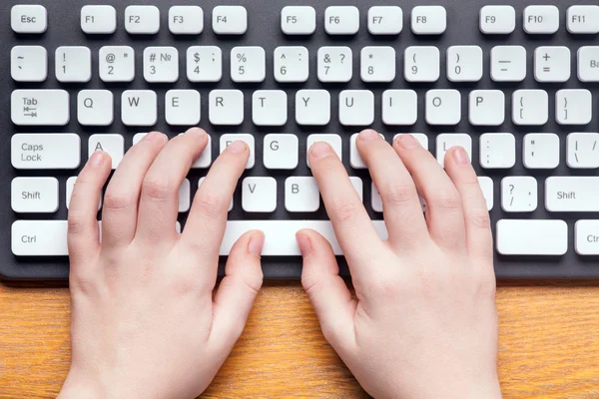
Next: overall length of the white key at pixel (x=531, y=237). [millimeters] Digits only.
31
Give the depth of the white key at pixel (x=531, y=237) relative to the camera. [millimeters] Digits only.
373
